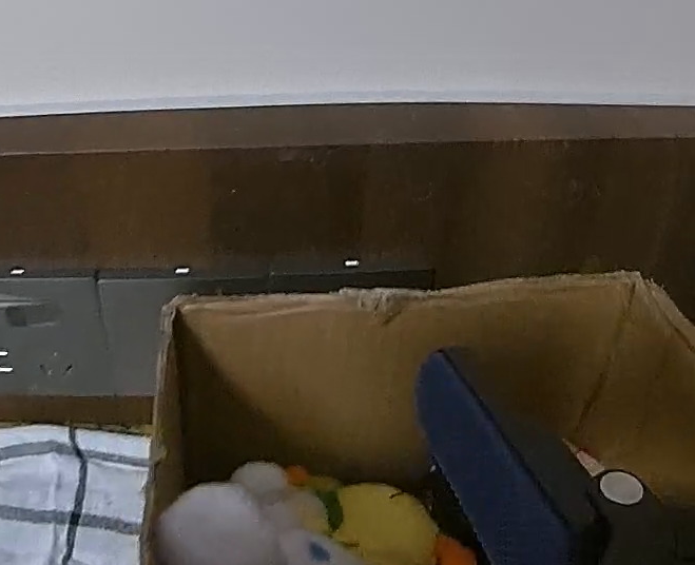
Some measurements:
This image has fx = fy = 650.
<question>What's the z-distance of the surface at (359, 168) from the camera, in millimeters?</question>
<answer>299</answer>
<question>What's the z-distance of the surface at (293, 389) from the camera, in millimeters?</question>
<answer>301</answer>
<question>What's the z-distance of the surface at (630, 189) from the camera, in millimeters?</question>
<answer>341</answer>
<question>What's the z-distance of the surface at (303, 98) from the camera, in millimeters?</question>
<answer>319</answer>
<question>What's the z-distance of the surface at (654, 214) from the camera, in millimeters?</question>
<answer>357</answer>
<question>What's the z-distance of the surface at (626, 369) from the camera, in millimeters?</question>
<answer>322</answer>
